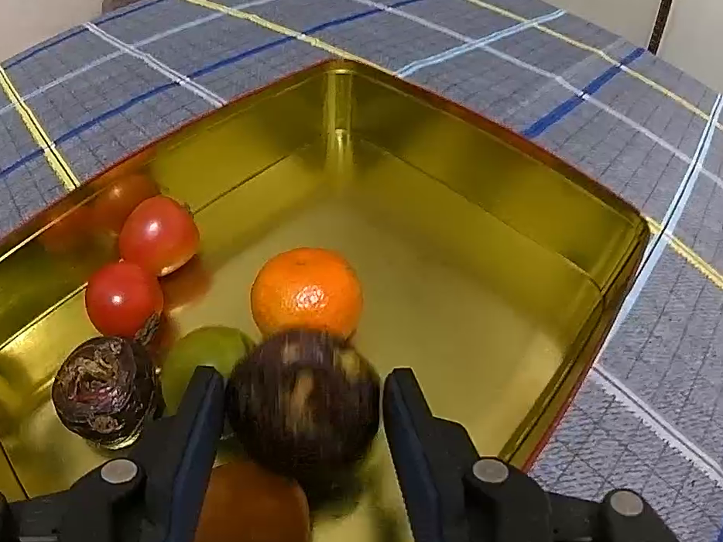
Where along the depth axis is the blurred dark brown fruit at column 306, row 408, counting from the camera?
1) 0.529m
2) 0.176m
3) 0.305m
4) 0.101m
4) 0.101m
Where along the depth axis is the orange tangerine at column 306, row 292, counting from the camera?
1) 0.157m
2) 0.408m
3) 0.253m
1) 0.157m
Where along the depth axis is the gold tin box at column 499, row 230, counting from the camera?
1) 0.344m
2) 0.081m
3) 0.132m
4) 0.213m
4) 0.213m
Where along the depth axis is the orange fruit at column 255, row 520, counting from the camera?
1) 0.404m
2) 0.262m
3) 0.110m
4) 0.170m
3) 0.110m
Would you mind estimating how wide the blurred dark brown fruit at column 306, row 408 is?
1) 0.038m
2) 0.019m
1) 0.038m
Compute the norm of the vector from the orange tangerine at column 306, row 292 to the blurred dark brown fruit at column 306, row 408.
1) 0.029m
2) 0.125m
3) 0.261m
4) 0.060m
4) 0.060m
